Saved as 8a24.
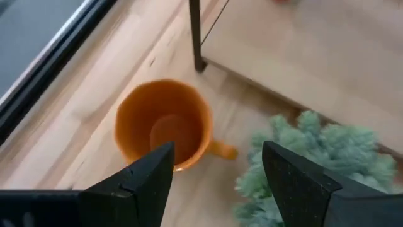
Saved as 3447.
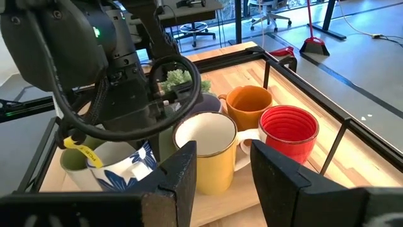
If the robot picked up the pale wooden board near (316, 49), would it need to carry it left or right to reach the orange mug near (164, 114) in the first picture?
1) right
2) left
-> 2)
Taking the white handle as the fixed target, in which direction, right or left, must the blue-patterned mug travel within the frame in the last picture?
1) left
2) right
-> 2)
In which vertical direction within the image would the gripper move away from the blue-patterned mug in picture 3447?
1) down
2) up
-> 2)
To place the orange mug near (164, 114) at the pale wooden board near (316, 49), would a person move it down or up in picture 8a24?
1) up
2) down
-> 1)
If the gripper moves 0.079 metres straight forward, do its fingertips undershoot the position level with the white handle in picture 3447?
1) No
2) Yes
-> 2)
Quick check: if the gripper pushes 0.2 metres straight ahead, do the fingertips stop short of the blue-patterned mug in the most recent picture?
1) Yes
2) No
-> 2)
